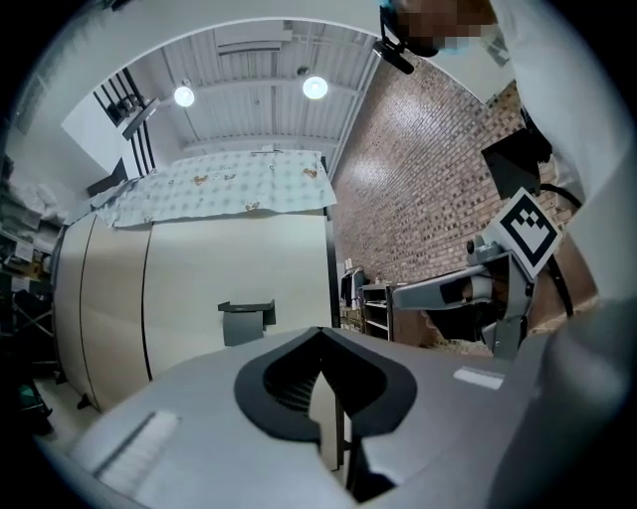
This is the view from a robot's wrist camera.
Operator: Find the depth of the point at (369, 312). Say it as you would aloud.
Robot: Two hundred seventy-three centimetres.
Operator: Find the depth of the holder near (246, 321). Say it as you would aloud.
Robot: Forty-one centimetres.
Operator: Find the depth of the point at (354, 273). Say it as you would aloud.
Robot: Three hundred eighteen centimetres.
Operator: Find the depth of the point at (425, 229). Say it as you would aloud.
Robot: One hundred seventy-one centimetres.
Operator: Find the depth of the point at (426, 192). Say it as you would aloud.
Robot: One hundred sixty-three centimetres.
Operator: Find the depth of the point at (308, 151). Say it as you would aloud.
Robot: Seventy-five centimetres.
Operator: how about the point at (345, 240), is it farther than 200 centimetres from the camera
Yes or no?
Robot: Yes.
